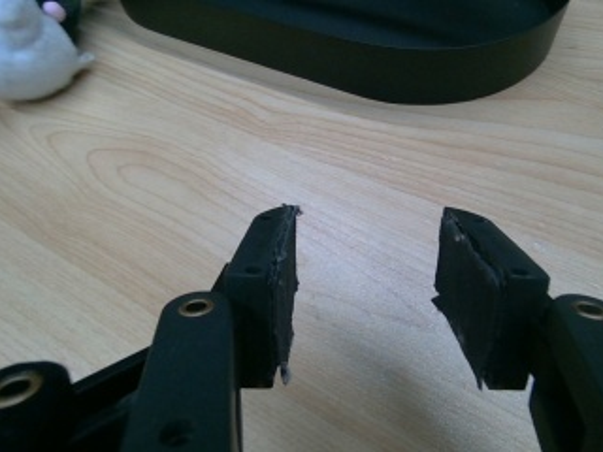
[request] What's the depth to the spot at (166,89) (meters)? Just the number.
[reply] 0.227
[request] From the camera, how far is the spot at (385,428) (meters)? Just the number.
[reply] 0.118
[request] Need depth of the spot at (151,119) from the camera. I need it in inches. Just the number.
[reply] 8.4
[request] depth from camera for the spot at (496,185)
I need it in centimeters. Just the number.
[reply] 16.3
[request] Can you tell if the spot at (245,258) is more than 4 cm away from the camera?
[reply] Yes.
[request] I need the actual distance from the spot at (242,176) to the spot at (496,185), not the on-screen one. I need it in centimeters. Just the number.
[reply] 10.8
